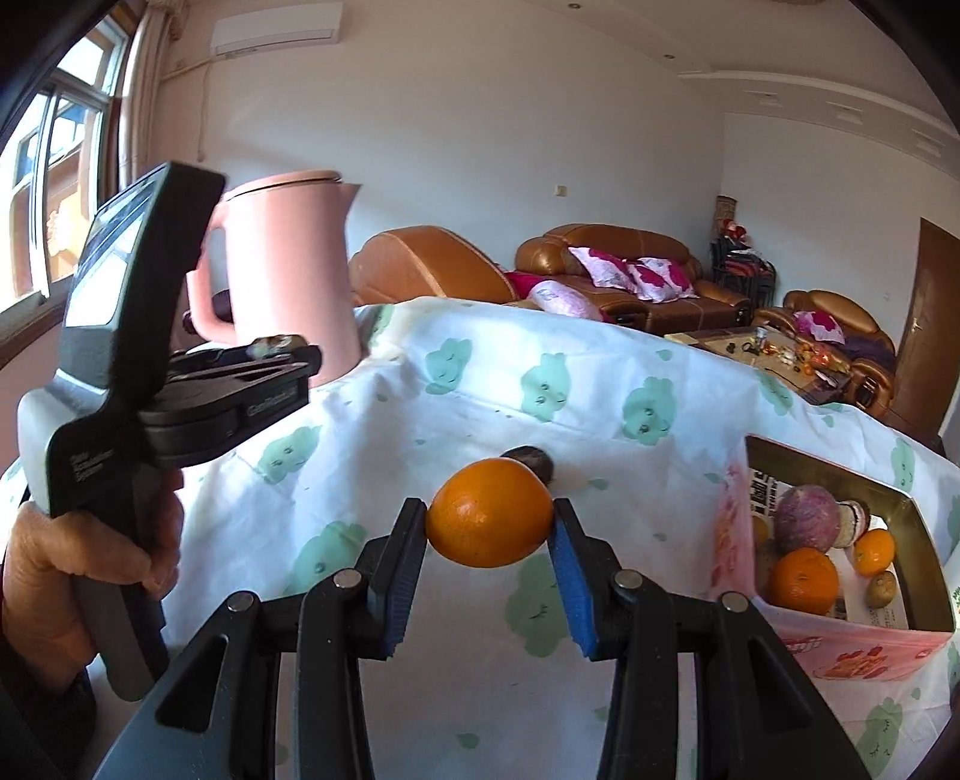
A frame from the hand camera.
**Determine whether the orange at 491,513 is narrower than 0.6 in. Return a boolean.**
False

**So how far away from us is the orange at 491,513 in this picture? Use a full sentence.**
The distance between the lens and the orange at 491,513 is 4.0 in.

